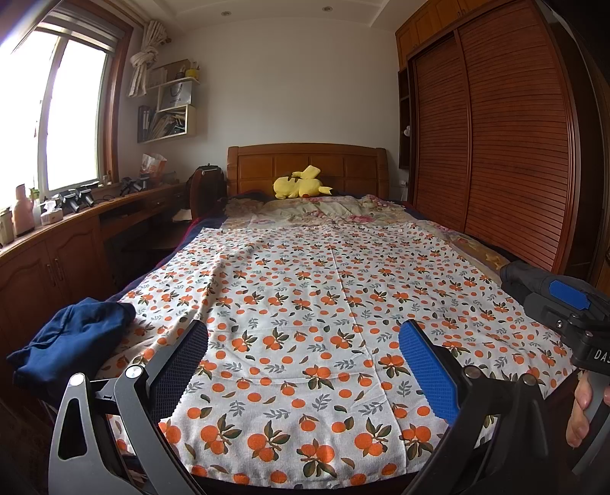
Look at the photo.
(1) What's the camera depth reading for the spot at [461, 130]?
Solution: 102.9 cm
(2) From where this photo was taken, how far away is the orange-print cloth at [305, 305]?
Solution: 59.5 cm
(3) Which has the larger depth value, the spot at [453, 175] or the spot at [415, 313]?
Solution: the spot at [453, 175]
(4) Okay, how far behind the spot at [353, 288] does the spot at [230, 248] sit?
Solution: 30.7 cm
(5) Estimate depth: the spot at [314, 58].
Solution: 168.5 cm
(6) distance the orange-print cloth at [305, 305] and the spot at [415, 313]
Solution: 28.5 cm
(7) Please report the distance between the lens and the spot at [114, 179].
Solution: 137.3 cm
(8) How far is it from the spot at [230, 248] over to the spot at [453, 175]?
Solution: 137.3 cm
